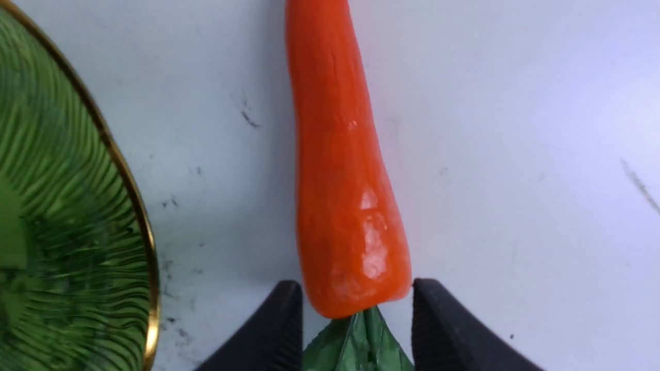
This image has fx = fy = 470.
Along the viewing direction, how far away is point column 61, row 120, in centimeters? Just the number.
18.2
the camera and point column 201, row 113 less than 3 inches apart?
no
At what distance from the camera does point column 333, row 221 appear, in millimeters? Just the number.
140
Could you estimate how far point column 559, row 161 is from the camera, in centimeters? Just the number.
18.1
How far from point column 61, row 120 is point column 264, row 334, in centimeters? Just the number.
14.4
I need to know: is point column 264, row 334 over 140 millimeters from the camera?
no
